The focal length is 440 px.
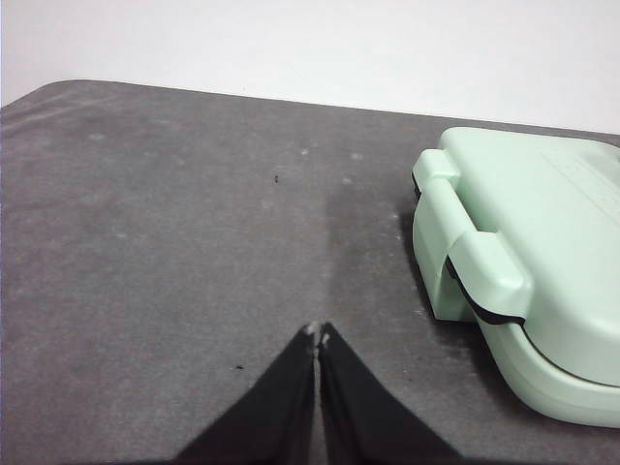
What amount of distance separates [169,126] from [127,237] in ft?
0.811

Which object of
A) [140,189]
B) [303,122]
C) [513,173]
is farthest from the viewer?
[303,122]

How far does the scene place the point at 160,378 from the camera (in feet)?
0.794

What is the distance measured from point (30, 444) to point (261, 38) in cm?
58.6

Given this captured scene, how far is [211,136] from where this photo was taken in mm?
535

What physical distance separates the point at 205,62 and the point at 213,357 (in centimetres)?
53.1

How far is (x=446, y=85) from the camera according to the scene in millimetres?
687

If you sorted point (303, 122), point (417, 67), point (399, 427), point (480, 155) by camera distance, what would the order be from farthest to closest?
point (417, 67) > point (303, 122) > point (480, 155) > point (399, 427)

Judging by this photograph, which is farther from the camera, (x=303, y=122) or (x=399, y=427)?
(x=303, y=122)

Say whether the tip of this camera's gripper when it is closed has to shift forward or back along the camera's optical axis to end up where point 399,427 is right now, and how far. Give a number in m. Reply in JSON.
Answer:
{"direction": "back", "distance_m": 0.051}

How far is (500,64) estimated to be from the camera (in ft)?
2.202

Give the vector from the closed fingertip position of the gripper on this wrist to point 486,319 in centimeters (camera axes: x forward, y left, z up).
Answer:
(10.5, -8.7, -1.5)

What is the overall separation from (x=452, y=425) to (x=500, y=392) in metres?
0.041

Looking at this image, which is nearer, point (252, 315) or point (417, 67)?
point (252, 315)

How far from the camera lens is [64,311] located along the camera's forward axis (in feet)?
0.901

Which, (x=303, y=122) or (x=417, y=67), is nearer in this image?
(x=303, y=122)

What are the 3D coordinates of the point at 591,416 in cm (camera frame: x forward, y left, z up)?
(21.4, -13.3, -8.9)

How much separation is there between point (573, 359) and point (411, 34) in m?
0.568

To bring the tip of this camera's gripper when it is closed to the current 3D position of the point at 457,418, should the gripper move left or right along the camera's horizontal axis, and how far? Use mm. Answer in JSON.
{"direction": "right", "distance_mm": 75}

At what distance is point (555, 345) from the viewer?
0.202 m

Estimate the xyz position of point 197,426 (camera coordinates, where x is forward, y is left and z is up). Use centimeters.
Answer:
(22.1, 6.0, -9.7)

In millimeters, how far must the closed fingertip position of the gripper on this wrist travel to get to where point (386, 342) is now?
169

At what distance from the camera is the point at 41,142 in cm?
46.9

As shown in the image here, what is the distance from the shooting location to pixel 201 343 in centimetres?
26.5

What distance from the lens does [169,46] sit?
64.7 centimetres

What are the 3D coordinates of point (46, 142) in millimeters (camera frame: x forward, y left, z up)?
(471, 288, 96)

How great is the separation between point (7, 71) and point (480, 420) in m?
0.774
